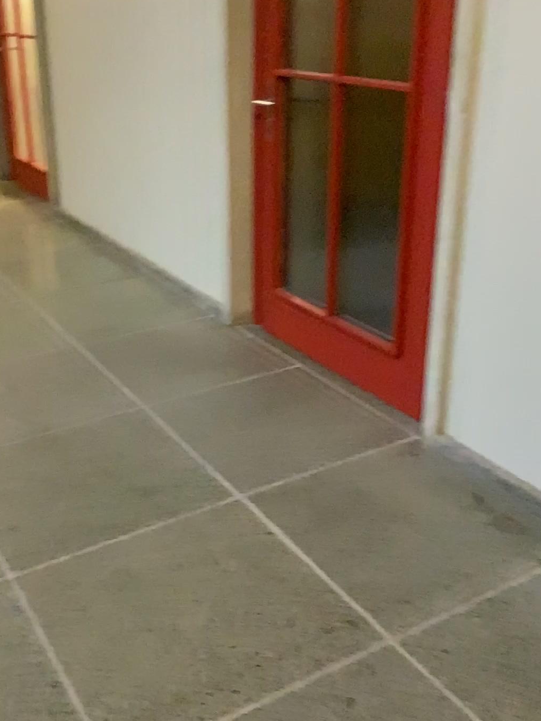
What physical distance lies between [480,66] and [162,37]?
2006 mm

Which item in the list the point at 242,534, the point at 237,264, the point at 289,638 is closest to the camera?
the point at 289,638

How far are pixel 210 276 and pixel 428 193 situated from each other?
1.46 m

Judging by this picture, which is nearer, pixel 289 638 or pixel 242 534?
pixel 289 638

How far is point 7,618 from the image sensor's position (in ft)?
6.66

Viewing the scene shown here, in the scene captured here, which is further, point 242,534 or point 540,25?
point 242,534

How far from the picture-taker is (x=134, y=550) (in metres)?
2.29

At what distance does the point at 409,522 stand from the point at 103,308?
6.76 ft

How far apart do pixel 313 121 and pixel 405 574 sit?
1827mm

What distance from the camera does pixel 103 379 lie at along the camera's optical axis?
3248mm

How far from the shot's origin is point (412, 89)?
8.52 ft

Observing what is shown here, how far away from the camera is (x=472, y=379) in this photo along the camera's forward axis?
260cm

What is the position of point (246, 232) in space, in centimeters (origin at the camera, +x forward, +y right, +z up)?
(354, -10, 54)

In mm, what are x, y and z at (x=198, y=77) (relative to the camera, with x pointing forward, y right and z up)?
(3626, -314, 1237)

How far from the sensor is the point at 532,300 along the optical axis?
2.32m

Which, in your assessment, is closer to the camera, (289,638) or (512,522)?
(289,638)

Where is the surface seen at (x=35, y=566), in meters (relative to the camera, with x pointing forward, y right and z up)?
(2.21, -0.61, -0.53)

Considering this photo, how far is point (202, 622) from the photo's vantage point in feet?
6.69

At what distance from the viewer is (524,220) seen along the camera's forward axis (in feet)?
7.49

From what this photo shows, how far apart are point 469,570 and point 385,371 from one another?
3.10 ft

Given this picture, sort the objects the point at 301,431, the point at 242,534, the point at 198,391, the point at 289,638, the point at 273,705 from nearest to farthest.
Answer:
the point at 273,705
the point at 289,638
the point at 242,534
the point at 301,431
the point at 198,391

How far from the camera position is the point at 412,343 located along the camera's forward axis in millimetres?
2881

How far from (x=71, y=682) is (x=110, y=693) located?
95 millimetres
